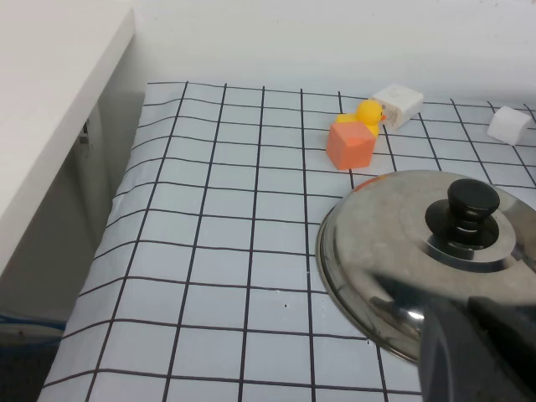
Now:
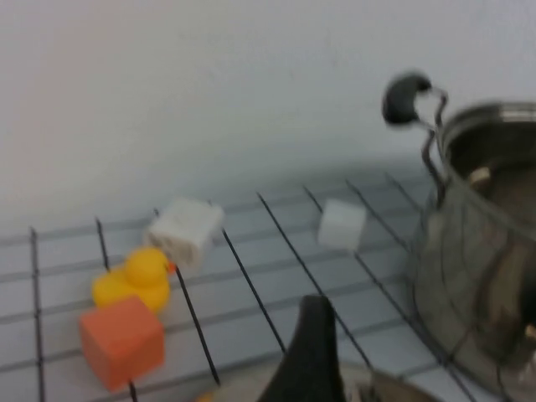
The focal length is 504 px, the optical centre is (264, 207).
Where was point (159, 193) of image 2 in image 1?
[381, 82]
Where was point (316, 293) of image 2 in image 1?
[476, 160]
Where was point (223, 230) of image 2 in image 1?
[419, 114]
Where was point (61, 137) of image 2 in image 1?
[332, 31]
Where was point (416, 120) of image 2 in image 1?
out of view
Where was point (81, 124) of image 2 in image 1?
[347, 24]
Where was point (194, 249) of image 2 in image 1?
[399, 113]
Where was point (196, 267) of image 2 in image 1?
[396, 128]
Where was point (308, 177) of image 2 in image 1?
[494, 95]
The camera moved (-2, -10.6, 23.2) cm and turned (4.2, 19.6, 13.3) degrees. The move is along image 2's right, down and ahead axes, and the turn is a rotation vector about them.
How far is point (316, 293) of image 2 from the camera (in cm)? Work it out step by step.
Same point in image 1: (476, 160)
Lens distortion: small
With the camera's turn undone = (476, 160) rotated by (-4.2, -19.6, -13.3) degrees = (282, 175)
Disparity in y = 175 - 293 = -118 px
Pixels from centre = 175 - 207 = -32 px
Depth = (focal length · move down - pixels from centre · move ahead) / disparity = (504 · (-10.6) - (-32) · 23.2) / (-118) = (-5342.4 - (-742.4)) / (-118) = -4600 / (-118) = 39.0 cm
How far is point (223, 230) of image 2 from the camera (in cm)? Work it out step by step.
Same point in image 1: (419, 114)
Lens distortion: small
With the camera's turn undone = (419, 114) rotated by (-4.2, -19.6, -13.3) degrees = (223, 143)
Disparity in y = 143 - 230 = -87 px
Pixels from centre = 143 - 207 = -64 px
Depth = (focal length · move down - pixels from centre · move ahead) / disparity = (504 · (-10.6) - (-64) · 23.2) / (-87) = (-5342.4 - (-1484.8)) / (-87) = -3857.6 / (-87) = 44.3 cm
